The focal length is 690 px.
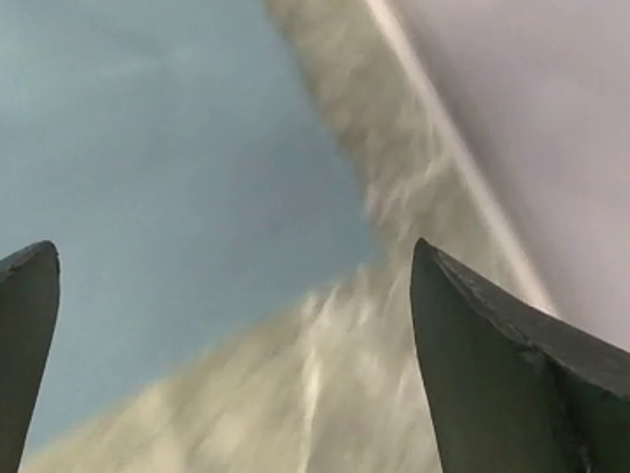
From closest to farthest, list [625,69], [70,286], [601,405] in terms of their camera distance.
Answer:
[601,405] → [625,69] → [70,286]

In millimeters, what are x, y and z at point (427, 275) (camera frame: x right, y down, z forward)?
(22, 7, 136)

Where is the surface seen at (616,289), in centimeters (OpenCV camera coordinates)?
(12.6, 2.2, 30.2)

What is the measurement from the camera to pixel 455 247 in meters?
0.306

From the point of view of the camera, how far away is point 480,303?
4.31 inches

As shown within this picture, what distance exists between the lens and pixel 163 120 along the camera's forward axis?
27.4 centimetres

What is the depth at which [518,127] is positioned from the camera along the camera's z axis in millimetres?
301

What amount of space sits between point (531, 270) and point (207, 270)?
5.70 inches

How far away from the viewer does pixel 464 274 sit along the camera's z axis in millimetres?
127

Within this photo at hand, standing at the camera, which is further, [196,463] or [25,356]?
[196,463]

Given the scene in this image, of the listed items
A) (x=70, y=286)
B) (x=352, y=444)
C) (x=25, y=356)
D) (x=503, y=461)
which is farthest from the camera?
(x=352, y=444)

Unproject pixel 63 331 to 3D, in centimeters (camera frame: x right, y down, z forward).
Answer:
(-9.8, 3.7, 26.4)

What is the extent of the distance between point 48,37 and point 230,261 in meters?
0.116

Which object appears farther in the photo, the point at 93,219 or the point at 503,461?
the point at 93,219

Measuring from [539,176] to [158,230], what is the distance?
0.166 m

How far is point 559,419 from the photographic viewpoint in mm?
79

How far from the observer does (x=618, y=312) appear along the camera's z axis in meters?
0.309

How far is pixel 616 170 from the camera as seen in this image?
10.42 inches

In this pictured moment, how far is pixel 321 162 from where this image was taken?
0.954ft

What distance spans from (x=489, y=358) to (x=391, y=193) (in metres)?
0.201

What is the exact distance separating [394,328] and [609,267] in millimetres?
93

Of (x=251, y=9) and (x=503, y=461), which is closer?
(x=503, y=461)

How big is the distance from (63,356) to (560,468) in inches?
8.80
